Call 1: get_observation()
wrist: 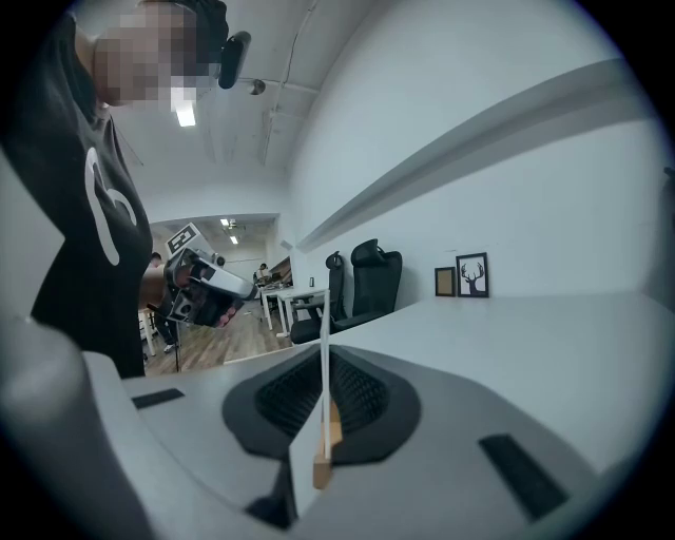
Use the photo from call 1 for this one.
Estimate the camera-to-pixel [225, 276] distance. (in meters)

0.202 m.

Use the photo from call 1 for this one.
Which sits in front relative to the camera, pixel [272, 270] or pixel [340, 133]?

Pixel [340, 133].

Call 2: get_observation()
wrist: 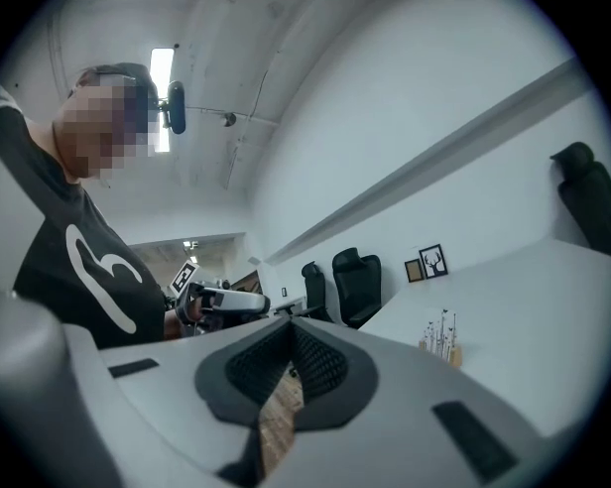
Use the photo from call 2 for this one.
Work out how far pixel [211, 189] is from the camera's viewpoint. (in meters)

2.455 m.

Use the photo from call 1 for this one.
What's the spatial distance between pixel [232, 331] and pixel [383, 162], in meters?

3.527 m.

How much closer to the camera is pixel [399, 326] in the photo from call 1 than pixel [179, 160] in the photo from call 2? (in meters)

1.184 m.

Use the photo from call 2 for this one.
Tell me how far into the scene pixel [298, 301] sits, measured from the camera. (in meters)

1.866 m.

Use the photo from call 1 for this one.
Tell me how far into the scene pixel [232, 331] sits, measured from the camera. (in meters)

2.758 m.

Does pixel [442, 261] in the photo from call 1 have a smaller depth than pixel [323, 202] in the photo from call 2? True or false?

True.

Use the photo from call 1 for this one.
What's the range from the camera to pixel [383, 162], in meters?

0.795 m.

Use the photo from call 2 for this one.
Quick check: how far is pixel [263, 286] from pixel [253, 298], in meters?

2.673 m.

